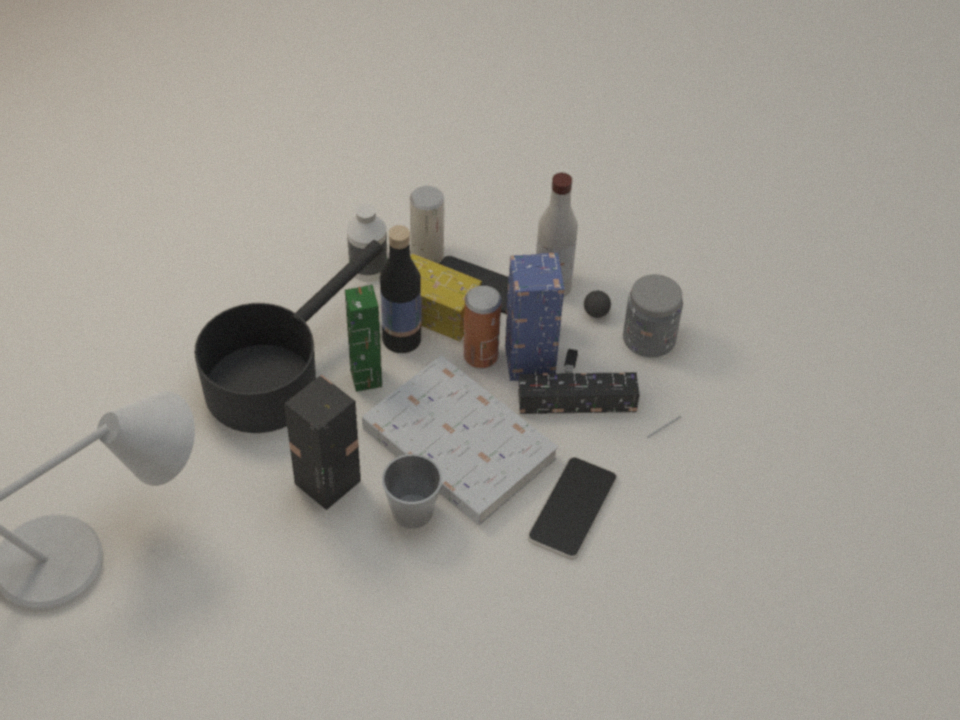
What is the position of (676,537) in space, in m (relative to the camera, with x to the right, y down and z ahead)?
(0.270, 0.244, 2.039)

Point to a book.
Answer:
(461,438)

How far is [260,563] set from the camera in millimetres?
1998

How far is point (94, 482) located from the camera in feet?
6.804

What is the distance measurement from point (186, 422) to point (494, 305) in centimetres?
48.0

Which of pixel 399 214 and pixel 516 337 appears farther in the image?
pixel 399 214

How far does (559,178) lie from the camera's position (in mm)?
2148

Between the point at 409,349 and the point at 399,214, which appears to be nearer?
the point at 409,349

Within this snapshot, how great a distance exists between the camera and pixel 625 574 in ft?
6.564

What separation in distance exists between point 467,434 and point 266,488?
0.958ft

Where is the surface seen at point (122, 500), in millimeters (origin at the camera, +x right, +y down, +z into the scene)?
(-496, 195, 2056)

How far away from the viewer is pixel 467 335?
2.170m

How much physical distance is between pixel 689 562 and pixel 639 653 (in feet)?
0.519

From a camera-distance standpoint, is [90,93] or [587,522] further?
[90,93]

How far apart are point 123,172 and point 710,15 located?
1114mm

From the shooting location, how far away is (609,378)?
2159 millimetres

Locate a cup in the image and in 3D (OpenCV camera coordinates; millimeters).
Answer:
(412,489), at (-94, 180, 2062)

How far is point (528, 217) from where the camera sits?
7.937ft

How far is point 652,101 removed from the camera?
260.5 cm
